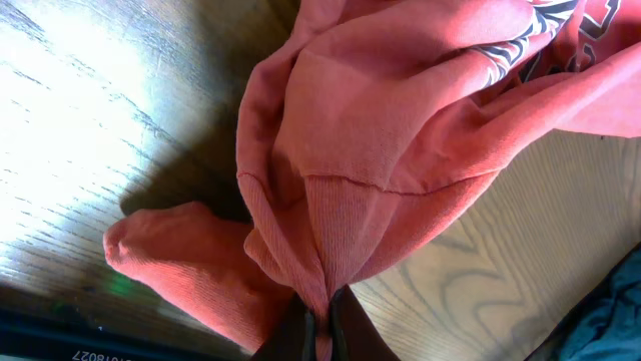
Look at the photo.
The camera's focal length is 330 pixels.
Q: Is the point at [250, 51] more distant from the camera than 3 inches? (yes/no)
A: Yes
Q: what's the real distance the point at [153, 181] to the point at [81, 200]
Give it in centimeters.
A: About 3.5 centimeters, straight-line.
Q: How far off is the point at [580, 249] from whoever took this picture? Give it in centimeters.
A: Roughly 43.0 centimeters from the viewpoint.
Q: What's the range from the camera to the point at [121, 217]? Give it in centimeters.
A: Depth: 17.5 centimeters.
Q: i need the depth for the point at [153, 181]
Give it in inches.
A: 6.8 inches.
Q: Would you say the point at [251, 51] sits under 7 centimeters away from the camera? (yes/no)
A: No
